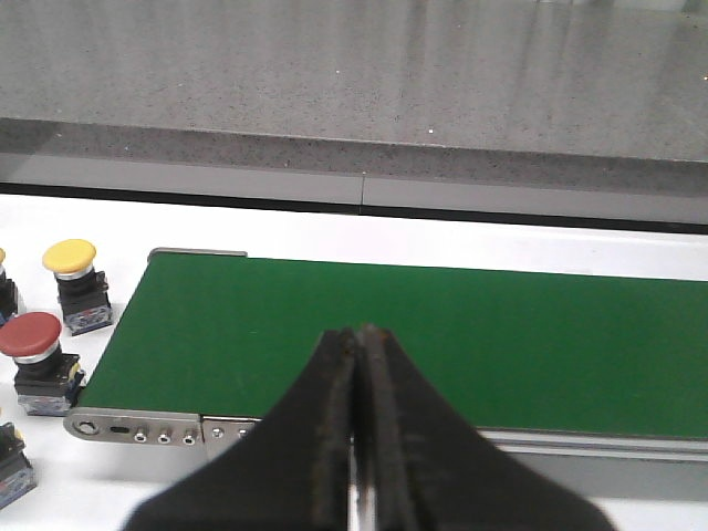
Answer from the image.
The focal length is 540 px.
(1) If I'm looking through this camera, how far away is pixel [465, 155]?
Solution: roughly 56.5 cm
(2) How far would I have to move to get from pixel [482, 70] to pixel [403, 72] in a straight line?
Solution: roughly 11.4 cm
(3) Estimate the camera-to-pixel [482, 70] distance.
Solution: roughly 74.3 cm
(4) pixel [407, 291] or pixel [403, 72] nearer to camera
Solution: pixel [407, 291]
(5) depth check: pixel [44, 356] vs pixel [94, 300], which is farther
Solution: pixel [94, 300]
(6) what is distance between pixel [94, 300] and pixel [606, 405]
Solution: roughly 39.0 cm
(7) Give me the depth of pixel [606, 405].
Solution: roughly 34.6 cm
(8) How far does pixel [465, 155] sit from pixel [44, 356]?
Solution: roughly 41.4 cm
